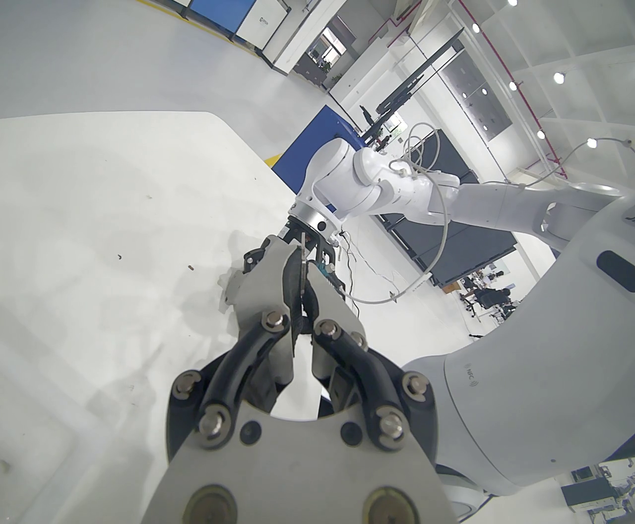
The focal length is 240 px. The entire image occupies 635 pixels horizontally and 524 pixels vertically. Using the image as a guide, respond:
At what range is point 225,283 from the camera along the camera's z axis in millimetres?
381

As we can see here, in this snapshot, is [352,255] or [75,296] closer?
[75,296]

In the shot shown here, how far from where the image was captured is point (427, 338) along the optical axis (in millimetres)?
2877

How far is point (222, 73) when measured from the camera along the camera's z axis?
114.89 inches

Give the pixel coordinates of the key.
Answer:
[303, 248]

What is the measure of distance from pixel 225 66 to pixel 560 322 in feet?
14.058

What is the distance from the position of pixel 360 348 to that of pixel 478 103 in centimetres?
781.8

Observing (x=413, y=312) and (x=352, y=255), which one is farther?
(x=413, y=312)

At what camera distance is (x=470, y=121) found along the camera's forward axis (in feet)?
18.398

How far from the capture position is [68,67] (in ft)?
3.989

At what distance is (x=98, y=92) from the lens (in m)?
1.290

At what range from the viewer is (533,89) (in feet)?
15.292

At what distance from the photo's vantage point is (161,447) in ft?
0.698

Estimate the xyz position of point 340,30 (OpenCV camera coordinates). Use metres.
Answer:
(0.921, -5.941, 5.637)

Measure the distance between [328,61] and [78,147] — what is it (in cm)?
771.3

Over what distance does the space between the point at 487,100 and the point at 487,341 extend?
24.933 ft

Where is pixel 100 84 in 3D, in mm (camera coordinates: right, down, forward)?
(-1250, -1119, 1336)

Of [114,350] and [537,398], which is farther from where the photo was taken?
[537,398]
